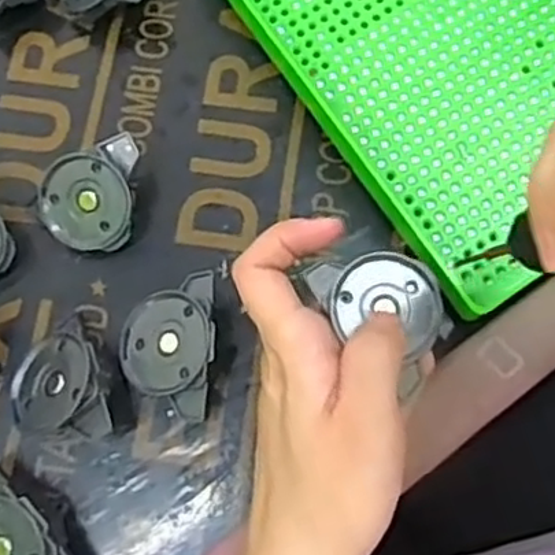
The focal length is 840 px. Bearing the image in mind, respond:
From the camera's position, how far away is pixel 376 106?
38.7 centimetres

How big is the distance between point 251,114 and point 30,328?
0.141 m

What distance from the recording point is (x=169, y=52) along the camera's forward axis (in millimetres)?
413

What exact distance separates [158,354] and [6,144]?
0.132 meters

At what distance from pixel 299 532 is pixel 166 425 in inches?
3.70

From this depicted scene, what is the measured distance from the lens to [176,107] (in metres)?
0.404

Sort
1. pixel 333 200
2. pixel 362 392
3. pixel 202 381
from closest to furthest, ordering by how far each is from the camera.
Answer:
1. pixel 362 392
2. pixel 202 381
3. pixel 333 200

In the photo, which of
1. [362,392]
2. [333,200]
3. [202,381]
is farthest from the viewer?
[333,200]

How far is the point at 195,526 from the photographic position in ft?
1.180

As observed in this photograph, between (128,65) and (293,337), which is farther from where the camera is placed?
(128,65)

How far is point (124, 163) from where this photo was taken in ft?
1.230

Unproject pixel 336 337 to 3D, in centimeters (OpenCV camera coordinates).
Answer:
(2.2, 2.2, 31.6)

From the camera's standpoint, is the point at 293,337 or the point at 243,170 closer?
the point at 293,337

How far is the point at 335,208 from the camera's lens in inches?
15.31

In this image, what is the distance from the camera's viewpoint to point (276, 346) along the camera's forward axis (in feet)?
1.032

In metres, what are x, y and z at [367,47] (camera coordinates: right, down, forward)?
(0.044, -0.111, 0.394)

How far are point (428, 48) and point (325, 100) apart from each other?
0.056 metres

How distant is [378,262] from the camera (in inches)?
13.07

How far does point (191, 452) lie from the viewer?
1.210 ft

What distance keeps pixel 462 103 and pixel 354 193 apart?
0.067m

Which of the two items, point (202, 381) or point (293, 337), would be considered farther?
point (202, 381)

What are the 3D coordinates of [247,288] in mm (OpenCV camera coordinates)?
(-11, 4, 323)

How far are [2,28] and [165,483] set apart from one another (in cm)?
24.3
